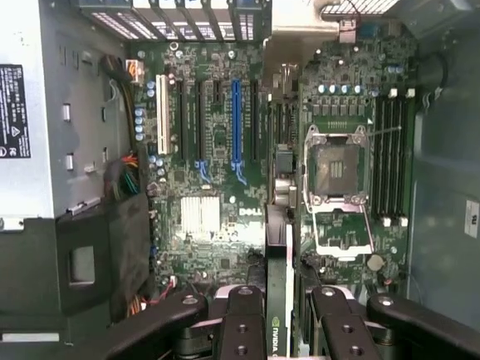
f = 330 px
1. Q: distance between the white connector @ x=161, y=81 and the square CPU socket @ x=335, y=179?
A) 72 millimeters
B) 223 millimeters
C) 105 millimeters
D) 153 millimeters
B
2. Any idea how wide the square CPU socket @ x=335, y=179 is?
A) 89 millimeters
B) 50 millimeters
B
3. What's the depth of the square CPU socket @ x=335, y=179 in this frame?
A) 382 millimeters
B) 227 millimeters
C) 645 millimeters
A
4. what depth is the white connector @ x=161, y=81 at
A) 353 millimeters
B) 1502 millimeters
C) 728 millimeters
A
